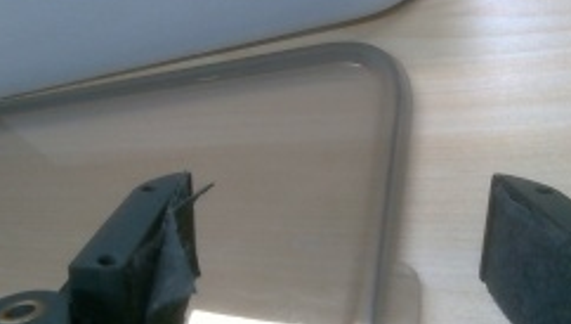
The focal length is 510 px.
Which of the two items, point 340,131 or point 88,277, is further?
point 340,131

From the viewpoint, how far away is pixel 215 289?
17.5 centimetres

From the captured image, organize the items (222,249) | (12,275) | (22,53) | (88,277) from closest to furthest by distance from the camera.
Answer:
1. (88,277)
2. (222,249)
3. (12,275)
4. (22,53)

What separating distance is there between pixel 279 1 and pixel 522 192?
0.505 ft

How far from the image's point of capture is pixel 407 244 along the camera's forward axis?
6.19 inches

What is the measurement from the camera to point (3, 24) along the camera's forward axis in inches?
10.33

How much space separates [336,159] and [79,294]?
13.0 centimetres

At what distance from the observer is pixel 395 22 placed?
0.219 meters

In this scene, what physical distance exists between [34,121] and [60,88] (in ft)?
0.082

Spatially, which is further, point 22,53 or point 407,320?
point 22,53

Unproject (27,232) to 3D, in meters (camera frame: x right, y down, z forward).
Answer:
(-0.118, 0.032, 0.234)

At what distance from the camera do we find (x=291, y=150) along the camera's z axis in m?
0.200

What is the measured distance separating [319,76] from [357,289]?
9.8cm

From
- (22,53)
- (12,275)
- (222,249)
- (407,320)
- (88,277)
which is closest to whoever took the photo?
(88,277)

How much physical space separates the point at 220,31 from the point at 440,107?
11.0 cm

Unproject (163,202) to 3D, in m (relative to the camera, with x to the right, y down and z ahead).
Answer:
(-0.020, 0.007, 0.086)

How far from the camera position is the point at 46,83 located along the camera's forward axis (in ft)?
0.993

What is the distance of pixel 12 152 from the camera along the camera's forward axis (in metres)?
0.280

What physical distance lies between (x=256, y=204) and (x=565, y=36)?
0.411 ft

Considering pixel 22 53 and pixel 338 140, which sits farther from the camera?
pixel 22 53

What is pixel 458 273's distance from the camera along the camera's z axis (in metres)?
0.145

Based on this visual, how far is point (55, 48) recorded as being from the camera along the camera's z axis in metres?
0.272

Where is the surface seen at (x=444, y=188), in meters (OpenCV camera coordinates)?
(0.051, 0.008, 0.164)
